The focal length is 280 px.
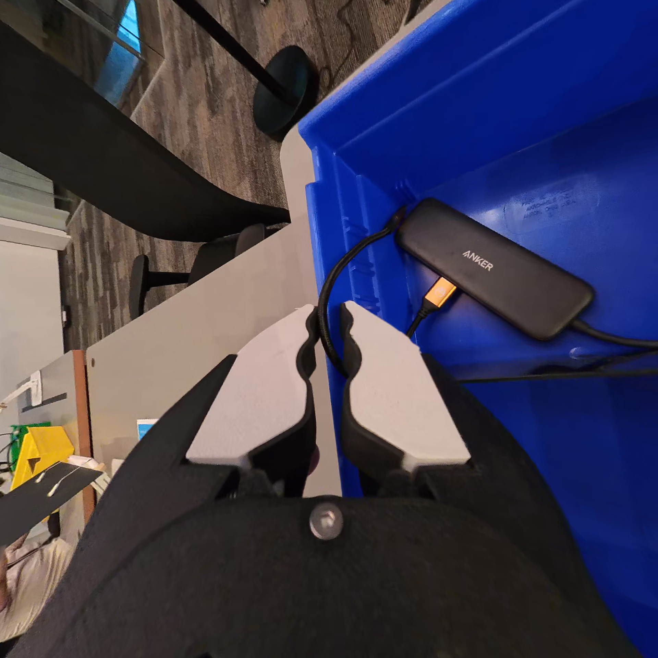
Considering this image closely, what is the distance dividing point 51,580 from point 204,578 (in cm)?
199.6

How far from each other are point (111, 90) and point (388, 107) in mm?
3947

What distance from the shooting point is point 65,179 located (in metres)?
0.694

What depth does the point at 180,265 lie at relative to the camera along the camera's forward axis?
2.011 m

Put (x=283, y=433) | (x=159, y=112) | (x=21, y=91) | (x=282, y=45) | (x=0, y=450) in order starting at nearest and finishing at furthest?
(x=283, y=433) < (x=21, y=91) < (x=282, y=45) < (x=159, y=112) < (x=0, y=450)

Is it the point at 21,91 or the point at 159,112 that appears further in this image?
the point at 159,112

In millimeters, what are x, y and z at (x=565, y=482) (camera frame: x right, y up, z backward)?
(138, -89, -161)

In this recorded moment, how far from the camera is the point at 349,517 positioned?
0.049 m

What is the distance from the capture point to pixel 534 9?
0.106 metres

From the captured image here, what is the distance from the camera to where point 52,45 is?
10.791 ft

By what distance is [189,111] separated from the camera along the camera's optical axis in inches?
75.63

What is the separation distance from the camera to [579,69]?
127 mm

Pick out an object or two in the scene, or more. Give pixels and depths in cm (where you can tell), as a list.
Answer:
- thin black cable (326, 284)
- blue bin (463, 117): 15.0 cm
- orange plug (439, 293): 18.9 cm
- flat black hub (495, 265): 17.2 cm

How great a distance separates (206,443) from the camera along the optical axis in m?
0.066

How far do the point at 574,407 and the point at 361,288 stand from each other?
0.462 ft

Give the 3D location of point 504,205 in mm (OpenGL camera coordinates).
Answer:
(115, 81, -180)

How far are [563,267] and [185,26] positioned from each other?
2988 mm

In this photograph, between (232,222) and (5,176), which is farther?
(5,176)
